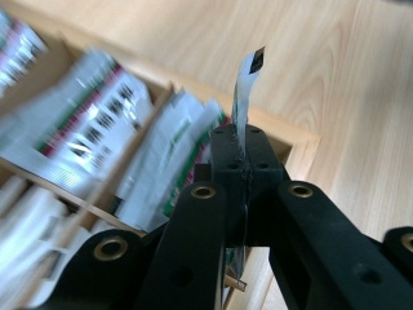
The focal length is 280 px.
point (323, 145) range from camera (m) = 0.223
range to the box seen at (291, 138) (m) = 0.136
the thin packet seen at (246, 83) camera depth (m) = 0.099
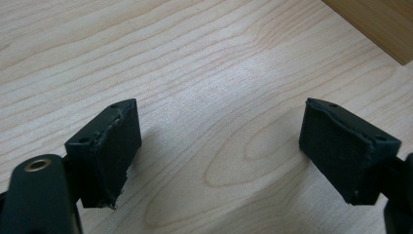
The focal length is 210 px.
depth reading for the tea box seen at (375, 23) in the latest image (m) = 0.122
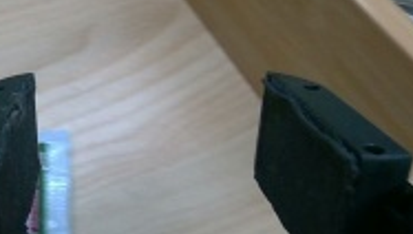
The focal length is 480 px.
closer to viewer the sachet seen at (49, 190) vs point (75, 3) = sachet seen at (49, 190)
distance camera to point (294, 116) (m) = 0.088
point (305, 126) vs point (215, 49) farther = point (215, 49)
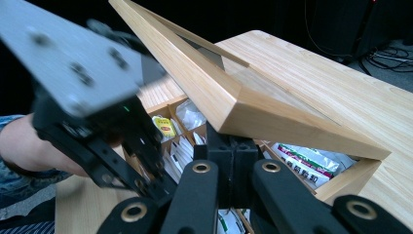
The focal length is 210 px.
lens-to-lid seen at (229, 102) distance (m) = 0.076
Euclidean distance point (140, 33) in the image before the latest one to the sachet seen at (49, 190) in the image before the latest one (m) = 0.098
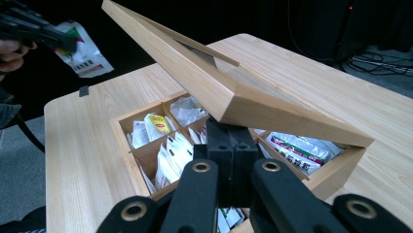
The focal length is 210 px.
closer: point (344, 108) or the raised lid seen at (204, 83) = raised lid seen at (204, 83)
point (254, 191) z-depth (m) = 0.074
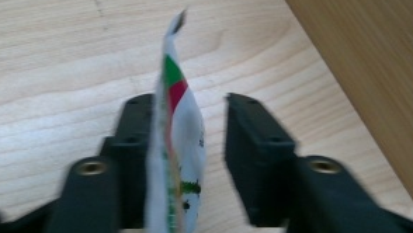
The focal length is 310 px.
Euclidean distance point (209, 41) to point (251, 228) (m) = 0.110
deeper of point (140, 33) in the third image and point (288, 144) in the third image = point (140, 33) in the third image
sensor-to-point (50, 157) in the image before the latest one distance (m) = 0.362
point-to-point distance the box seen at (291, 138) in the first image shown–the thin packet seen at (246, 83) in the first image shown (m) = 0.050
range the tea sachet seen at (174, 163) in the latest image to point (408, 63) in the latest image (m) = 0.131
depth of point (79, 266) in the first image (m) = 0.056
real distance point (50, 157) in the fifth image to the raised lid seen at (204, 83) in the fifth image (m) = 0.391
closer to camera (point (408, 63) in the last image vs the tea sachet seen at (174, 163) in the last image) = tea sachet seen at (174, 163) in the last image
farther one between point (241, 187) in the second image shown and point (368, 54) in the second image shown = point (368, 54) in the second image shown
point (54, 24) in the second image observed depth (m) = 0.132
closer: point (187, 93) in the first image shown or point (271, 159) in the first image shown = point (271, 159) in the first image shown
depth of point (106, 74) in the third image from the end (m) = 0.117
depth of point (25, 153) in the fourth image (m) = 0.173
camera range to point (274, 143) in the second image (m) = 0.102
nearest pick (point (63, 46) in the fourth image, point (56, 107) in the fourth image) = point (63, 46) in the fourth image
